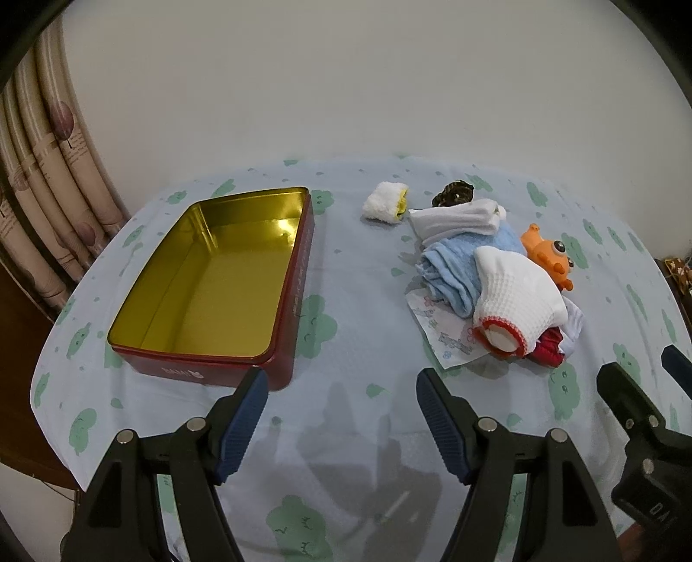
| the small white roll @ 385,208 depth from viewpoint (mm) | 300 |
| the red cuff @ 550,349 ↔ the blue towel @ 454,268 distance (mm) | 107 |
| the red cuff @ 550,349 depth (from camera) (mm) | 160 |
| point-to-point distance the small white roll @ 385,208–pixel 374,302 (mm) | 125 |
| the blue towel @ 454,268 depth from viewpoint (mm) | 200 |
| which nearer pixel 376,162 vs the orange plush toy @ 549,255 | orange plush toy @ 549,255 |
